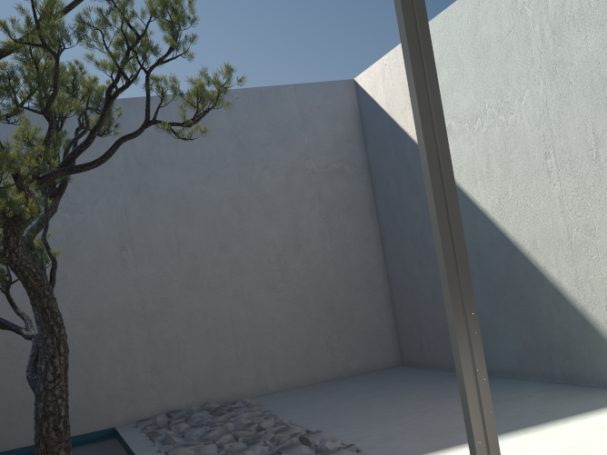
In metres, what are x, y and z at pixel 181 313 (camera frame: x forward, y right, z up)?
(6.96, -1.06, -0.75)

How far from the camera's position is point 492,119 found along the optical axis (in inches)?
51.5

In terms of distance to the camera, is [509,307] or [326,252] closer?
[509,307]

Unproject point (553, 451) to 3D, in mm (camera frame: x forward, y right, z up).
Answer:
(1279, 407, -365)

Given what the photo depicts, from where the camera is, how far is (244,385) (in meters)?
7.07

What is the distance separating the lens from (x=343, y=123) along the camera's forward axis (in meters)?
7.64

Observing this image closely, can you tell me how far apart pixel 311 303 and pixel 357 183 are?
123 centimetres

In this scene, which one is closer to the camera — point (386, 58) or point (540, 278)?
point (540, 278)

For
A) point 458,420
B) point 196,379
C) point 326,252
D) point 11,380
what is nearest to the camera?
point 458,420

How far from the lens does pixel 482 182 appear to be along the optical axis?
129cm

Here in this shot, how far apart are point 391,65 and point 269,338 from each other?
2.61 m

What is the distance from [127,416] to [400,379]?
232cm

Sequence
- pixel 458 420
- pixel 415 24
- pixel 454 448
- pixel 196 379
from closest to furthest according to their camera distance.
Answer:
pixel 415 24 < pixel 454 448 < pixel 458 420 < pixel 196 379

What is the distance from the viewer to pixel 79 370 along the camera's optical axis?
664 cm

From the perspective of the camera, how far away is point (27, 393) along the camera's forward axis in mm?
6499

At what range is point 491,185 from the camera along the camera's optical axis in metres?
1.29

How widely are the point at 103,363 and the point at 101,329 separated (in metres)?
0.29

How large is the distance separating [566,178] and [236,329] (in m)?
5.93

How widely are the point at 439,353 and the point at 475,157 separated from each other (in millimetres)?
5731

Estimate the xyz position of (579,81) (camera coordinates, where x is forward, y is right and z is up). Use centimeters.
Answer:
(137, 47, 25)

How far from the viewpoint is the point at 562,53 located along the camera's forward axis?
53.8 inches

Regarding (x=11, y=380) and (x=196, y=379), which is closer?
(x=11, y=380)

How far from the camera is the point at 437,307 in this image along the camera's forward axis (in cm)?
675
